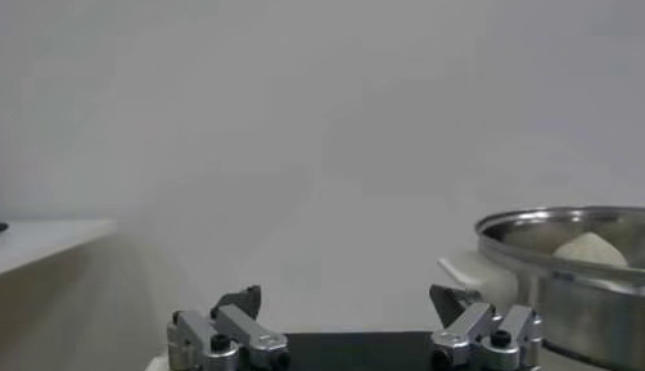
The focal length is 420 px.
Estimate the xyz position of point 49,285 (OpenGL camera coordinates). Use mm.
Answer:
(-443, -163, -679)

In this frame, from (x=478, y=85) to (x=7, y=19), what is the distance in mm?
721

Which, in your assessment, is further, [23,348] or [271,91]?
[23,348]

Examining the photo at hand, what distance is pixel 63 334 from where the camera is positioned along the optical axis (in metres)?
0.687

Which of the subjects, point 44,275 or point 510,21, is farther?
point 44,275

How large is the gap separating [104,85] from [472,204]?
597 mm

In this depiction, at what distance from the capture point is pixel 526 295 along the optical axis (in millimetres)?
321

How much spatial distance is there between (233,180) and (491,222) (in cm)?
38.4

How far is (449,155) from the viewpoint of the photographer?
0.653 m

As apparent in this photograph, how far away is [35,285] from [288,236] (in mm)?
420

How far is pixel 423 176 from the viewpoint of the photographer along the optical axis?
657 mm

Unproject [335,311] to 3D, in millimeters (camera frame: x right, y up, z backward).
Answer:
(22, -205, -682)

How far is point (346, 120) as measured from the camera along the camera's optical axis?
64.9cm

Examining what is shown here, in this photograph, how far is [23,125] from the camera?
65.5 cm

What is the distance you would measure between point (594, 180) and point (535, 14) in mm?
271

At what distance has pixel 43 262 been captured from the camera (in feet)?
2.208

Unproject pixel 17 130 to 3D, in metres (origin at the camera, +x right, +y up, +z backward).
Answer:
(-0.475, 0.086, -0.656)

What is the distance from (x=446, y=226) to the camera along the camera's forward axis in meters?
0.664

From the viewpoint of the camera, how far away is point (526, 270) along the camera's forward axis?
1.049 ft

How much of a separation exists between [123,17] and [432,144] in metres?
0.505
